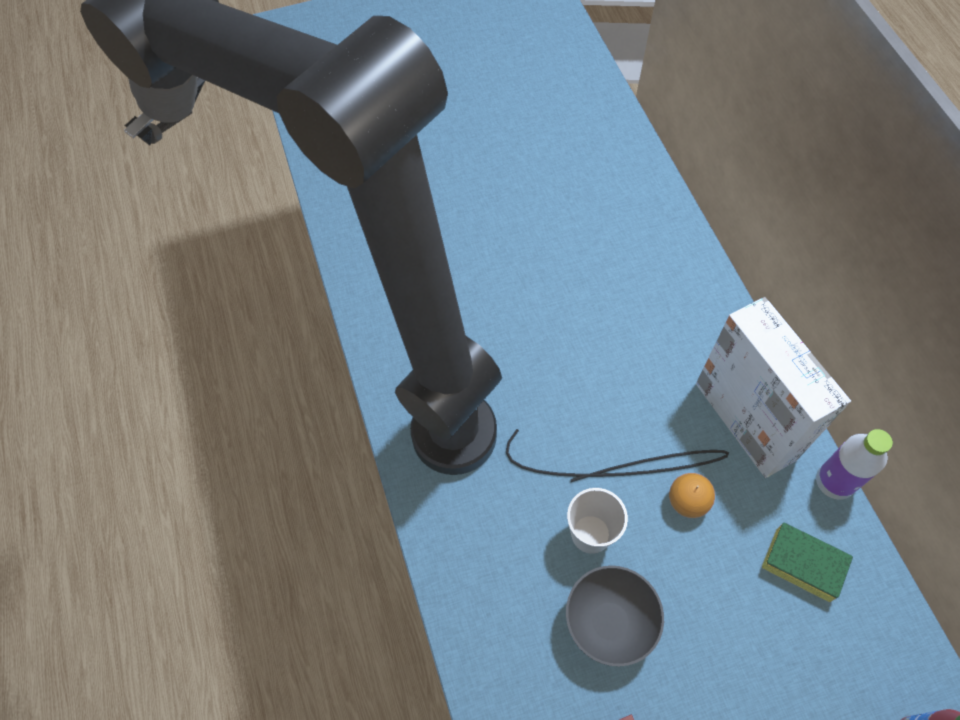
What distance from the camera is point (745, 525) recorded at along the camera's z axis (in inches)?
44.82

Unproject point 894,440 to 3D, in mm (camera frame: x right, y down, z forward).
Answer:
(774, 150, 1548)

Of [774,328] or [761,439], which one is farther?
[761,439]

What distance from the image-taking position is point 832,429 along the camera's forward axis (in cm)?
175.1

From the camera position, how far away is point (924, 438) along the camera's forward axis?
1.46 metres

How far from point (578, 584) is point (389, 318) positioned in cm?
50.4

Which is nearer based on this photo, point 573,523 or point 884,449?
point 884,449

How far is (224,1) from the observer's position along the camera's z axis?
2883 millimetres

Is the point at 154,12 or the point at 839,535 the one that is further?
the point at 839,535

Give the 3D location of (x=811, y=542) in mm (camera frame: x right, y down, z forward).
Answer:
(438, 241, 1095)

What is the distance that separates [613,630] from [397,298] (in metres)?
0.54

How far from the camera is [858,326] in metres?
1.55

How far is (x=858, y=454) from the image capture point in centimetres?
105.4

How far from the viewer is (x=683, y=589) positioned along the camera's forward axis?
1100 mm

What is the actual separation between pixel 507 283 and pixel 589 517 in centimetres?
40.1

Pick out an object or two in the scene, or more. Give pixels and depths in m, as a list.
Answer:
- cup (596, 519): 1.142 m
- bottle (854, 464): 1.062 m

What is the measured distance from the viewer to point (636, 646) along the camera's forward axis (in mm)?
1052

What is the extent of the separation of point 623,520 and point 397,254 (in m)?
0.49
